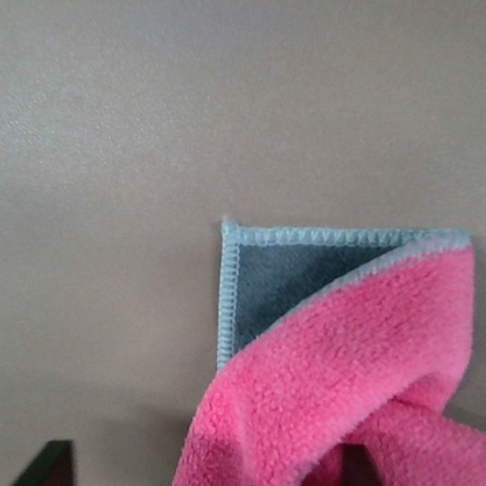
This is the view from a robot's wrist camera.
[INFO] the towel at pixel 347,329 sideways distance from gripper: Right 4.1 cm
